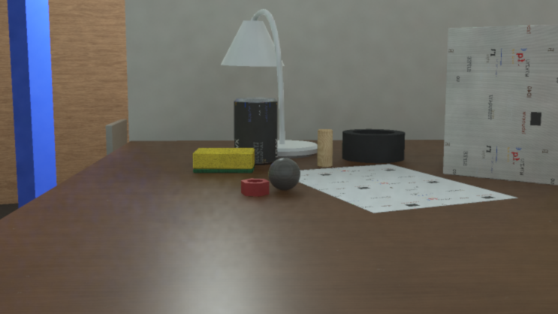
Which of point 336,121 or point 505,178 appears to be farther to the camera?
point 336,121

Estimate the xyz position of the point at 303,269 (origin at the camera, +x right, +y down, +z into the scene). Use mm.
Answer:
(19, 90, 496)

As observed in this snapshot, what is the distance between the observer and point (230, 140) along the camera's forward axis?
1.42 meters

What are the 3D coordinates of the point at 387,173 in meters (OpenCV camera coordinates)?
(0.166, 0.026, 0.943)

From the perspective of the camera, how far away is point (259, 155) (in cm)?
102.0

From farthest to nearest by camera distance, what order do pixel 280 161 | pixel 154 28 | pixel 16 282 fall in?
pixel 154 28 > pixel 280 161 > pixel 16 282

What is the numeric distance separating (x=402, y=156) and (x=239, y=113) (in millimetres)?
295

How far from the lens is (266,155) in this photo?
40.35 inches

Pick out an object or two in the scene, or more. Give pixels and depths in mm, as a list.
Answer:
- can (257, 128): 1013 mm
- sponge (224, 160): 947 mm

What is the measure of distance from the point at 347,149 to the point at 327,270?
1.964 feet

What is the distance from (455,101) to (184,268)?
567 mm

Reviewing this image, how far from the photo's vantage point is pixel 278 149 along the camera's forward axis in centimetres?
110.2

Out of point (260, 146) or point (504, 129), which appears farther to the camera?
point (260, 146)

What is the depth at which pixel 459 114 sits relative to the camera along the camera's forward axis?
0.92 meters

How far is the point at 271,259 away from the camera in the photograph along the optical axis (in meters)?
0.52

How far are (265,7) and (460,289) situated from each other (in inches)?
41.08

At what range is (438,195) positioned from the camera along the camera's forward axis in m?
0.78

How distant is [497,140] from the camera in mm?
889
